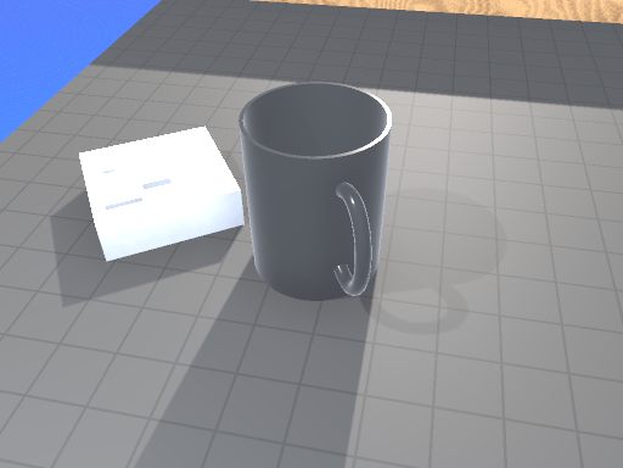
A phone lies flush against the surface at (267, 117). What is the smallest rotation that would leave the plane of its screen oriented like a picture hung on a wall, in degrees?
0
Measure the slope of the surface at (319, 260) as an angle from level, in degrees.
89
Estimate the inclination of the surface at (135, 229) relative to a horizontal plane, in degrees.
90
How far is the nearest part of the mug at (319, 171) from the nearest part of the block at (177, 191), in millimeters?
22
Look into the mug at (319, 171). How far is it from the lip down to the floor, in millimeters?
119
